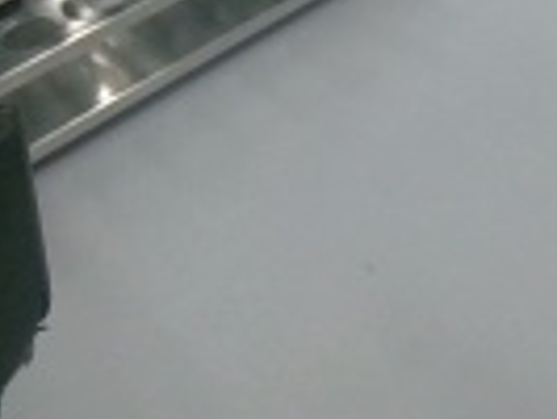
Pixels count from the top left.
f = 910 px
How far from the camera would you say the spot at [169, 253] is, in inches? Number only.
11.6
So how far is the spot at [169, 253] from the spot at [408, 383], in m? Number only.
0.091
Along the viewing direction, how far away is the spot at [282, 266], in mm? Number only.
281
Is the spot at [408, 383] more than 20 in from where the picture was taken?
no
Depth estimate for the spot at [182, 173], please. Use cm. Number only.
31.8
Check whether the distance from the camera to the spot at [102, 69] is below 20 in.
yes
